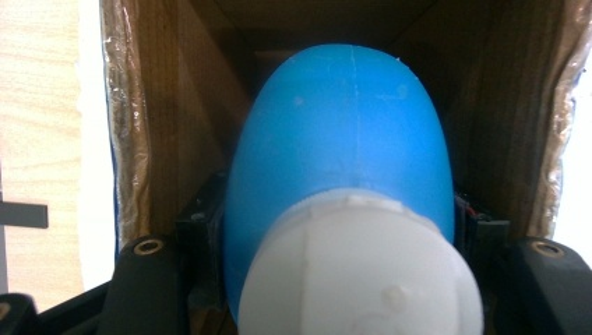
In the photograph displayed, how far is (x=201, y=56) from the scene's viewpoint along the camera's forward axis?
110 mm

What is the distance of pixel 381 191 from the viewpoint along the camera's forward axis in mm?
66

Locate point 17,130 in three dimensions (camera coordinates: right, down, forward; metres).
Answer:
(-0.238, -0.032, 0.256)

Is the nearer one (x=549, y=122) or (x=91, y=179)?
(x=549, y=122)

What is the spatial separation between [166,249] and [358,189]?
0.046 m

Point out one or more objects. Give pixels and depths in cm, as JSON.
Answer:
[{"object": "blue bottle", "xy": [342, 159], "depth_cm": 6.6}]

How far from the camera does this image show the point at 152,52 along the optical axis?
3.00 inches

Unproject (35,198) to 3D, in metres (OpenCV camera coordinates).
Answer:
(-0.229, 0.027, 0.264)

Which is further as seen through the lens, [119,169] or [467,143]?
[467,143]

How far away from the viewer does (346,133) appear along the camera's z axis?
0.067 meters

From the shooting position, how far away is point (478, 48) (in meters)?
0.094

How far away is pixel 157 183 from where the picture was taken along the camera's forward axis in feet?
0.266

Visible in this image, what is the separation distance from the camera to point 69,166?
0.257 m

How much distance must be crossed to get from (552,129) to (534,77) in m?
0.014

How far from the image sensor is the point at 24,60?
0.248 meters

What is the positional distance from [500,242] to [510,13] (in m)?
0.060

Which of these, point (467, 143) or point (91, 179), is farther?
point (91, 179)

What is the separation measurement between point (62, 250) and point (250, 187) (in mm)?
288
